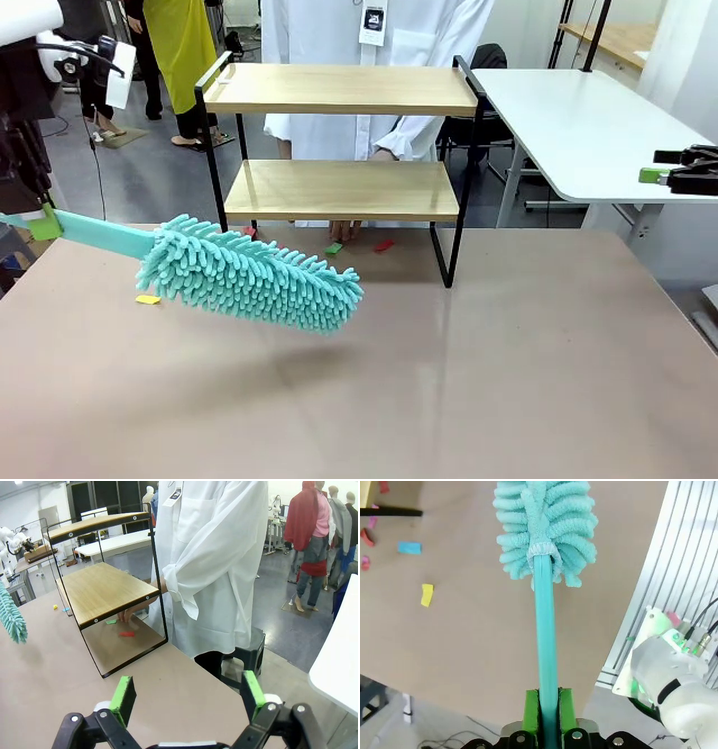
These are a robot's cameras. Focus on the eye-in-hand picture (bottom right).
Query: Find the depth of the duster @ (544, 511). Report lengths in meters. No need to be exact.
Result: 0.14
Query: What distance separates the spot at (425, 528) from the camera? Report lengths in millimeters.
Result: 419
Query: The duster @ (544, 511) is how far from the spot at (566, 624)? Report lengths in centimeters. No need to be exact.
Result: 33
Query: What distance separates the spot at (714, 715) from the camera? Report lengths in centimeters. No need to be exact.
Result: 31
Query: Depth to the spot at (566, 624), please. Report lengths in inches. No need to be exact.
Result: 18
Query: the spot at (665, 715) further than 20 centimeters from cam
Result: yes
